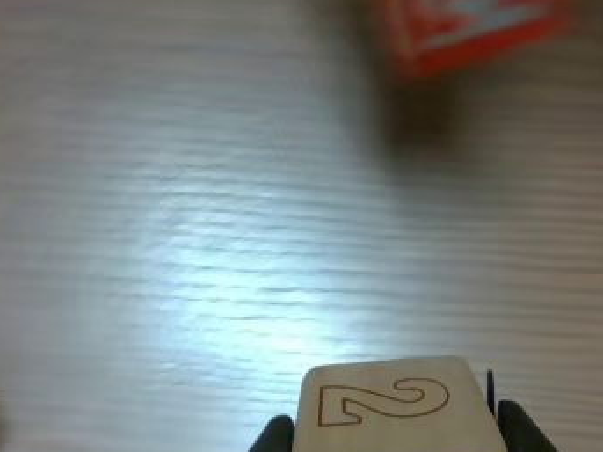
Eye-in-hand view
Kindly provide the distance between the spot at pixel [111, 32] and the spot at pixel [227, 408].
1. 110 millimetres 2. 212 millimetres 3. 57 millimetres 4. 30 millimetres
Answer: 1. 110 millimetres
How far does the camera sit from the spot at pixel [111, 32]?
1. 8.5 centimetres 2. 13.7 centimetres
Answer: 2. 13.7 centimetres
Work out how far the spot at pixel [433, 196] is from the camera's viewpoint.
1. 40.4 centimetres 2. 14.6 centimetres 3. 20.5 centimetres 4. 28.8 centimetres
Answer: 2. 14.6 centimetres
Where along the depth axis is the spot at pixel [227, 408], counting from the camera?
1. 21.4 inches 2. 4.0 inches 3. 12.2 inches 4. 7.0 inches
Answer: 4. 7.0 inches
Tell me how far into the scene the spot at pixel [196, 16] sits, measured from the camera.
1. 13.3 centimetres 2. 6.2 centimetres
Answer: 1. 13.3 centimetres
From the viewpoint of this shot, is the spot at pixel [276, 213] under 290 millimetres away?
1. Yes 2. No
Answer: 1. Yes
